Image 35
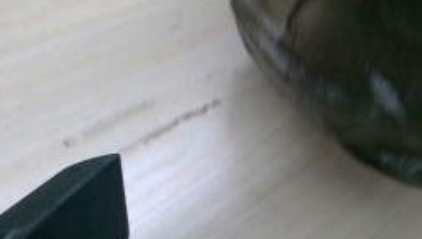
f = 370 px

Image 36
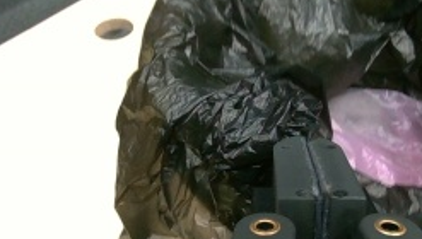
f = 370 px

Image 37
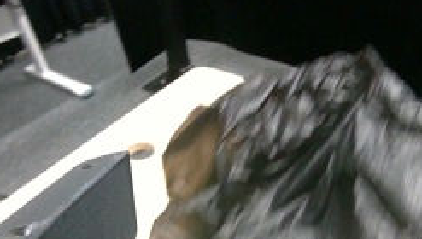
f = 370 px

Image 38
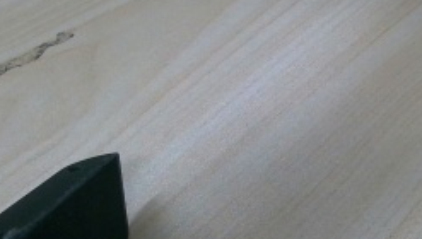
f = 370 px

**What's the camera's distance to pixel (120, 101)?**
12.8 centimeters, roughly.

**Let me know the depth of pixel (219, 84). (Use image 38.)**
Estimated at 12.6 centimeters.

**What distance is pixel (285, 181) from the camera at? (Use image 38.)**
Close to 10.6 centimeters.

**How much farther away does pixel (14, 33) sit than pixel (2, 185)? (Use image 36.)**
About 128.6 centimeters further away.

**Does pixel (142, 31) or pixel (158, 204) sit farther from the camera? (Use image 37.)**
Pixel (142, 31) is further away.

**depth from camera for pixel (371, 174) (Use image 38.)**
It's roughly 10.2 centimeters from the lens.

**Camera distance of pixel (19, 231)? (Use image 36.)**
It's 33.7 centimeters away.

